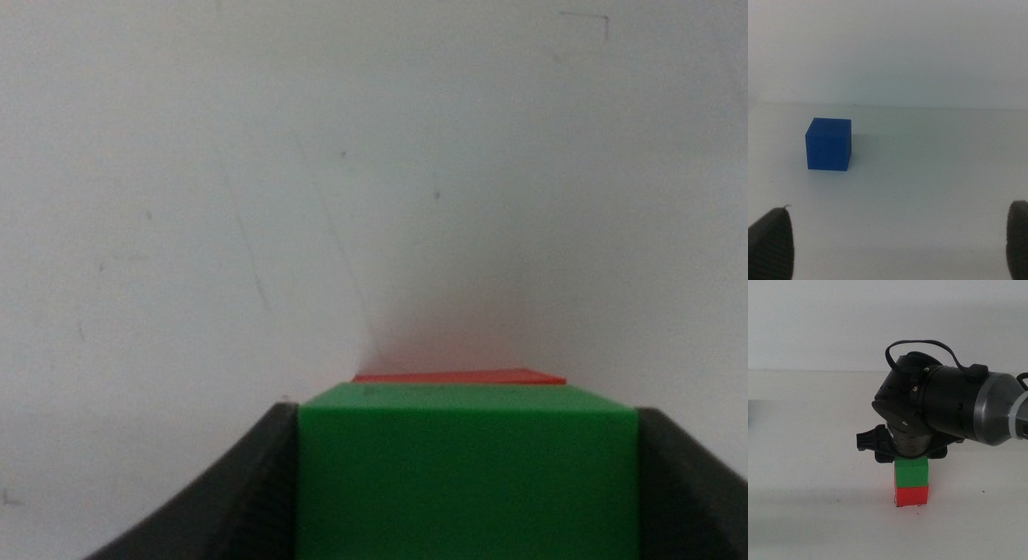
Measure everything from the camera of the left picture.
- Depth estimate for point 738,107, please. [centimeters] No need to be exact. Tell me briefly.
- Depth: 21 cm.
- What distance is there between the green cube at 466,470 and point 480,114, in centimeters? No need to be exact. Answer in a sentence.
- It comes to 13 cm.
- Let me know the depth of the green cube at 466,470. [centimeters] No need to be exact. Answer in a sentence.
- The depth is 10 cm.
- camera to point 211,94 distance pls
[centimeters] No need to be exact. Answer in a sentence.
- I'd say 21 cm.
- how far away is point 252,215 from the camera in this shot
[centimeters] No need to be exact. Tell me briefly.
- About 21 cm.
